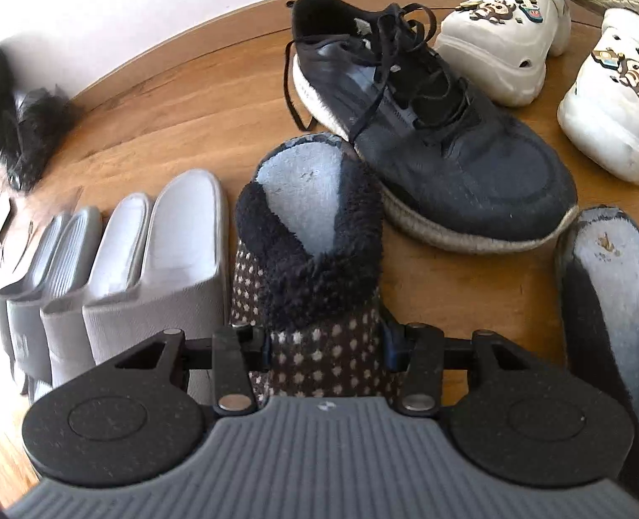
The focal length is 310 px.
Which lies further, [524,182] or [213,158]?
[213,158]

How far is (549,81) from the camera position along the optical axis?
20.4cm

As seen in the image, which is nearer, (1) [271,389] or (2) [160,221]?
(1) [271,389]

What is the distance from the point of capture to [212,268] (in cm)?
19.5

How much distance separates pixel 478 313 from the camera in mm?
162

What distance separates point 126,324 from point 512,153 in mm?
236

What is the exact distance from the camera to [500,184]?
0.436 ft

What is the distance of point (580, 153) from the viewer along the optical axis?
0.170 m

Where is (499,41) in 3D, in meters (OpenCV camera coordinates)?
(0.136, -0.162, 0.158)

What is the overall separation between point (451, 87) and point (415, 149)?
0.052m

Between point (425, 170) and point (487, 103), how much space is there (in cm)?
6.8

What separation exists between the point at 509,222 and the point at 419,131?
7.0 cm

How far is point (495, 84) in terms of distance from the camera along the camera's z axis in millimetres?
188

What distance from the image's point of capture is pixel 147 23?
385 millimetres

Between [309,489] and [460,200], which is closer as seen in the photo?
[309,489]

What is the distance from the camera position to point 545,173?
0.126 meters

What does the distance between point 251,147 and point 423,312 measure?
201 mm

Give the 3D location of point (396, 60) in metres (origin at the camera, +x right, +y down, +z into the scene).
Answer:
(0.047, -0.121, 0.155)

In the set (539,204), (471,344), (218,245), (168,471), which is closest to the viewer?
(168,471)

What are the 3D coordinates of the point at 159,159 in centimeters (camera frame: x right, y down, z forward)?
(-18.0, -10.9, 30.0)

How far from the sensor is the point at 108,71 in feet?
1.530

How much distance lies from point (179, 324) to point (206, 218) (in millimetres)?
85

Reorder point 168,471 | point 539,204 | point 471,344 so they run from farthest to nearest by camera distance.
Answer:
point 539,204, point 471,344, point 168,471
